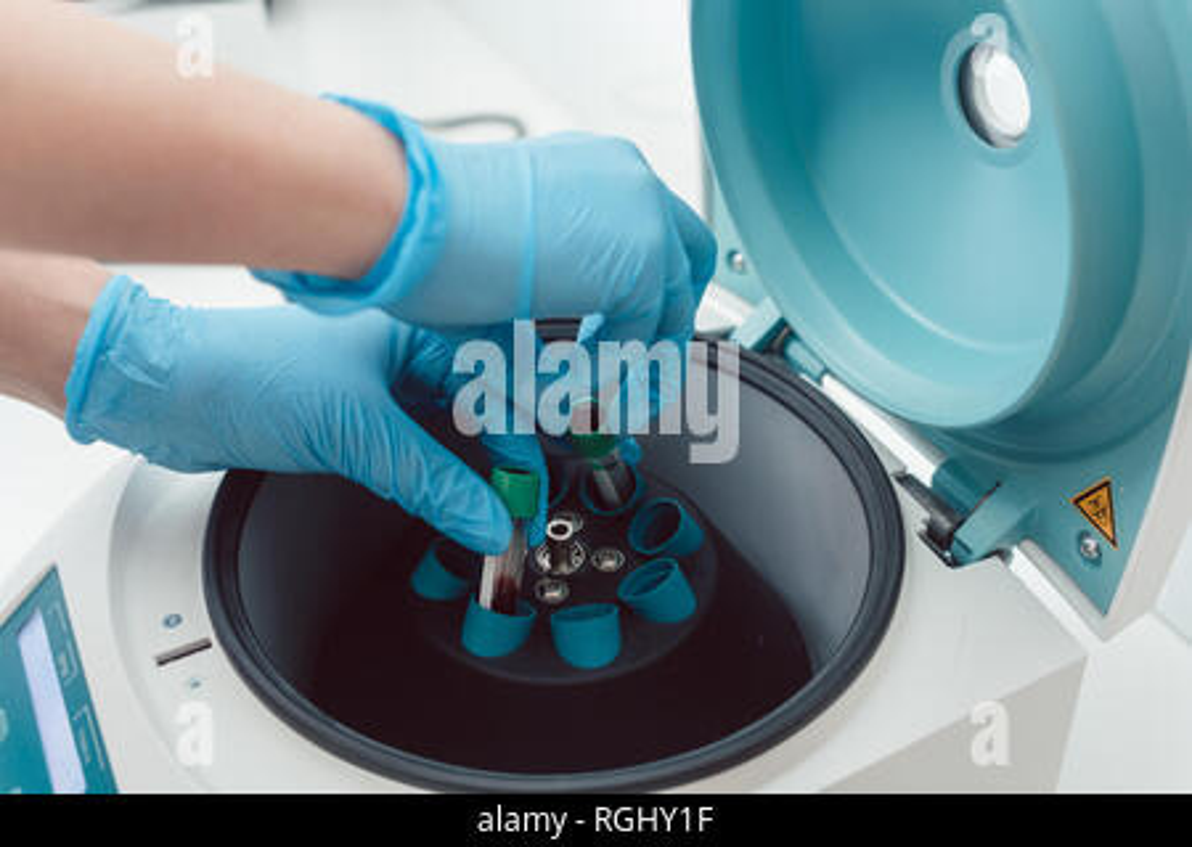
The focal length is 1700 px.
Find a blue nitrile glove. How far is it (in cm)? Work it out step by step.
Location: (284, 401)
Edges: (78, 348), (539, 464)
Span in the image = √((539 - 78)² + (464 - 348)²) = 475 px
True span ≈ 20.4 cm
Distance from the camera = focal length × true span / span in the image = 1700 × 20.4 / 475 = 73.0 cm
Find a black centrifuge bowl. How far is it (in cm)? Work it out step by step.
Location: (586, 734)
Edges: (231, 660), (899, 575)
Span in the image = √((899 - 231)² + (660 - 575)²) = 673 px
True span ≈ 29.8 cm
Distance from the camera = focal length × true span / span in the image = 1700 × 29.8 / 673 = 75.3 cm
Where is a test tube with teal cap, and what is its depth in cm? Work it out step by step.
Location: (517, 546)
Edges: (499, 612), (520, 469)
Span in the image = √((520 - 499)² + (612 - 469)²) = 145 px
True span ≈ 6.3 cm
Distance from the camera = focal length × true span / span in the image = 1700 × 6.3 / 145 = 73.9 cm
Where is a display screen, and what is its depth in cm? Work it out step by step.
Location: (51, 708)
Edges: (30, 618), (72, 792)
Span in the image = √((72 - 30)² + (792 - 618)²) = 179 px
True span ≈ 7.1 cm
Distance from the camera = focal length × true span / span in the image = 1700 × 7.1 / 179 = 67.4 cm
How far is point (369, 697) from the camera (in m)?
0.766
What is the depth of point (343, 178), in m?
0.596
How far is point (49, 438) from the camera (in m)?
0.985
